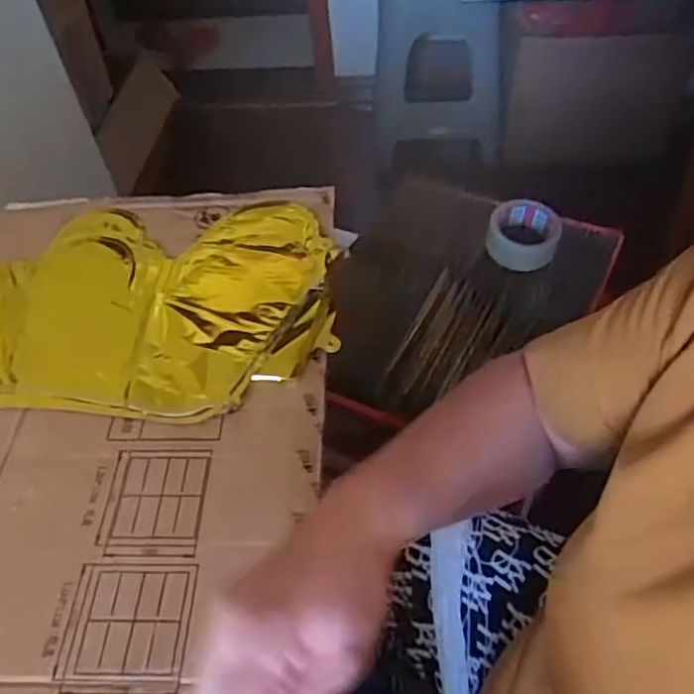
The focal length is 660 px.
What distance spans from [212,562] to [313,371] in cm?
17.6

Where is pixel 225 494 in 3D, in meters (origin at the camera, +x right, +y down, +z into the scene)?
(-0.090, 0.110, 0.495)

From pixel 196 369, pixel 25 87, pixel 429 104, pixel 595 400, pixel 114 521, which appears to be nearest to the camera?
pixel 595 400

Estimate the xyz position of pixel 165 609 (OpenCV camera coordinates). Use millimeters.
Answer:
(-120, 173, 439)

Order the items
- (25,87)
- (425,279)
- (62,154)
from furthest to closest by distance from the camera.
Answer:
(62,154) → (25,87) → (425,279)

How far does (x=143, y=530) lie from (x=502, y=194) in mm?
2149

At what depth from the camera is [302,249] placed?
66.0cm

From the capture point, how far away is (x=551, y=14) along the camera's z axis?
194.2cm

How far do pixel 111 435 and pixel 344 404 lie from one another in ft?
1.221

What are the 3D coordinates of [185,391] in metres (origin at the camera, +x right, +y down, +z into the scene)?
(-0.132, 0.036, 0.546)

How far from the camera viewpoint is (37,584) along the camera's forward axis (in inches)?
17.76

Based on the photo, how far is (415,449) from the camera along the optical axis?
15.16 inches

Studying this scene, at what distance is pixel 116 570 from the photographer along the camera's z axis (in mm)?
456

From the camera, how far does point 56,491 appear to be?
0.498 metres

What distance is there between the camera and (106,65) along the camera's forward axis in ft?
6.950

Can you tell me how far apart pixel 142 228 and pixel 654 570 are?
590 mm

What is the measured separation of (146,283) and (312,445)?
0.255 meters

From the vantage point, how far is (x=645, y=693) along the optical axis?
264 millimetres

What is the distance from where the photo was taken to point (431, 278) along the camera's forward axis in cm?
101.3

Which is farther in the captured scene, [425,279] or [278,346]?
[425,279]

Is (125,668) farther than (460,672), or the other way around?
(460,672)

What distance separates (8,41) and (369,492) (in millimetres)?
1402
